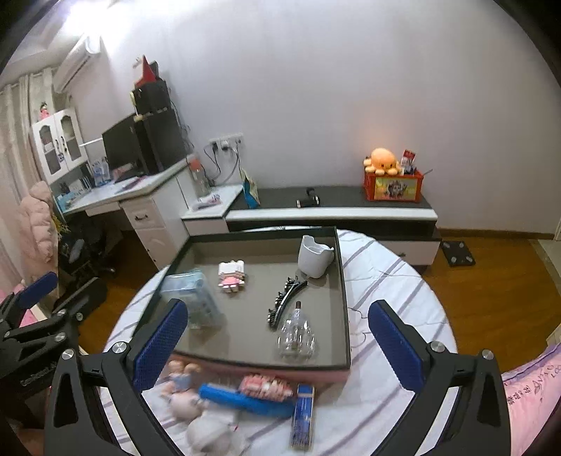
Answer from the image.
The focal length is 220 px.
Query: Which sits closer to the camera, the surface at [374, 310] or the surface at [111, 320], in this frame?
Result: The surface at [374, 310]
Query: Need depth of the surface at [97, 190] from the camera. I need it in cm.
Result: 144.6 cm
Query: Camera distance of the surface at [123, 292]? I need it in cm.
Result: 140.5 cm
Query: From where this photo was taken, how far away is the surface at [235, 145]? I need it in cm.
Result: 128.9 cm
Query: does the surface at [274, 250] sit closer to the lens than the surface at [362, 94] does
Result: Yes
